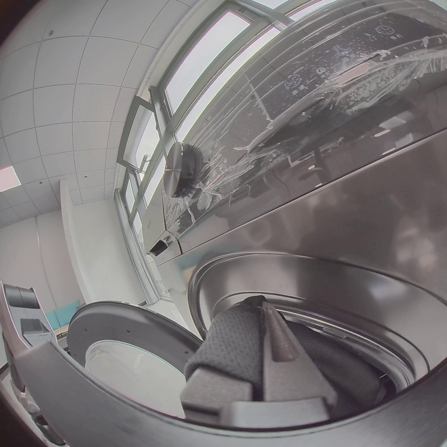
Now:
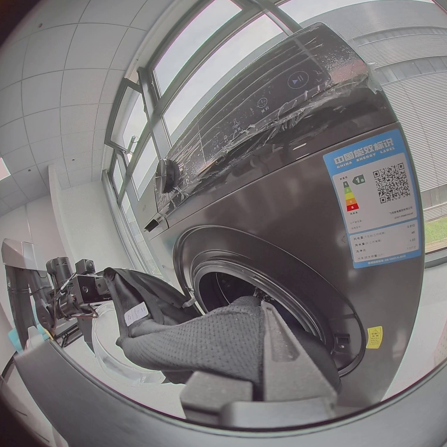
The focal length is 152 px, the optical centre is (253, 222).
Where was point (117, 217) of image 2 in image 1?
[128, 237]
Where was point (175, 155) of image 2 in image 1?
[198, 134]
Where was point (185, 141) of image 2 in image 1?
[216, 108]
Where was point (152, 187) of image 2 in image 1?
[159, 194]
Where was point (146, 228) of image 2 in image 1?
[152, 251]
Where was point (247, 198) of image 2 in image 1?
[368, 191]
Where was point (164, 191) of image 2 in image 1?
[176, 193]
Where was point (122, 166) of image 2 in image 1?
[134, 185]
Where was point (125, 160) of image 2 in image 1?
[137, 179]
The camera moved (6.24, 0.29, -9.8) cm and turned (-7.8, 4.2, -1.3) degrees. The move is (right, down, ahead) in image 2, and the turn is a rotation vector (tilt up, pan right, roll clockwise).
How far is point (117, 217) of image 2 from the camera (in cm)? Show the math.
Match in image 1: (128, 237)
Lens distortion: too large to triangulate
Depth by eye ≈ 284.3 cm
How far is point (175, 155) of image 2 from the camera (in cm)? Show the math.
Match in image 1: (198, 134)
Lens distortion: too large to triangulate
Depth by eye ≈ 21.2 cm
